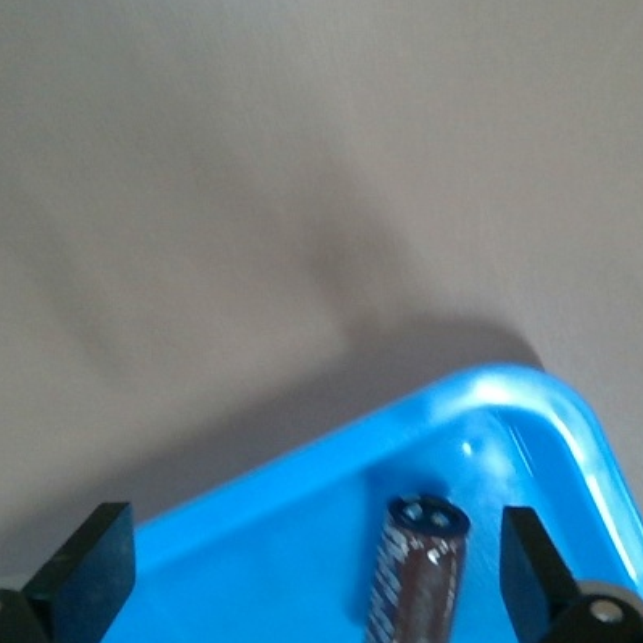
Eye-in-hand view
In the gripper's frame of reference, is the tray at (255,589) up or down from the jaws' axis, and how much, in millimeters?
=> Go 51 mm down.
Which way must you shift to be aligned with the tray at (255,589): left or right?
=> For the tray at (255,589), it's left.
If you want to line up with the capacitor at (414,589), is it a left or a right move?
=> The answer is right.
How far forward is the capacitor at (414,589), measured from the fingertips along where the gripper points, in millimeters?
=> The capacitor at (414,589) is 39 mm ahead.
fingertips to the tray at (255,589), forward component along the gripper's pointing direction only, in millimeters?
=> Close to 65 mm.
